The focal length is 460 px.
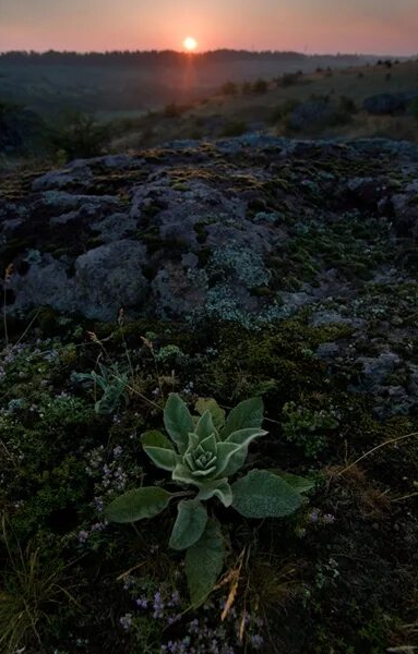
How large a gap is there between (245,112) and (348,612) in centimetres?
4806

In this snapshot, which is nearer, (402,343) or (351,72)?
(402,343)

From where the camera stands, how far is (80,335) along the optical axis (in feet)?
17.8

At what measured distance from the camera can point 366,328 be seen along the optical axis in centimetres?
528

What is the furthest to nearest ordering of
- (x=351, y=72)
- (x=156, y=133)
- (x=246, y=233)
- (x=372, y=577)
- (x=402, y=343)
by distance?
(x=351, y=72), (x=156, y=133), (x=246, y=233), (x=402, y=343), (x=372, y=577)

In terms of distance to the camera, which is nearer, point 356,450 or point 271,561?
point 271,561

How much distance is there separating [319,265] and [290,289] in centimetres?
88

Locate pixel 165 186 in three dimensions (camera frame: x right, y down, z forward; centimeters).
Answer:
(-70, -226, 738)

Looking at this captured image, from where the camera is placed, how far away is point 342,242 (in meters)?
7.34

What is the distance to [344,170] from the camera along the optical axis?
918 centimetres

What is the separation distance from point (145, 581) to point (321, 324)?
11.0 feet

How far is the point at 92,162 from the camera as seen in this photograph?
356 inches

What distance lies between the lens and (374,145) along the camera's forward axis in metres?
10.9

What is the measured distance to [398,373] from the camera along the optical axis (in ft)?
15.2

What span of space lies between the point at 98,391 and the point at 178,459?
4.52 feet

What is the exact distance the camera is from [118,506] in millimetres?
3312

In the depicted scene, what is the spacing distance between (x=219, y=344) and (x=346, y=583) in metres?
2.61

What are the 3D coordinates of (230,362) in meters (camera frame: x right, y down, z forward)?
(0.23, 0.37, 4.81)

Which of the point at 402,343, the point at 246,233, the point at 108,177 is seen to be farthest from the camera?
the point at 108,177

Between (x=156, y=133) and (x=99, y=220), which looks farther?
(x=156, y=133)

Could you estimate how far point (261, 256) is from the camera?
248 inches

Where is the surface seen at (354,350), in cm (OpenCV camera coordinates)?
(154, 25, 495)

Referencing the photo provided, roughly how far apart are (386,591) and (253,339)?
2674mm
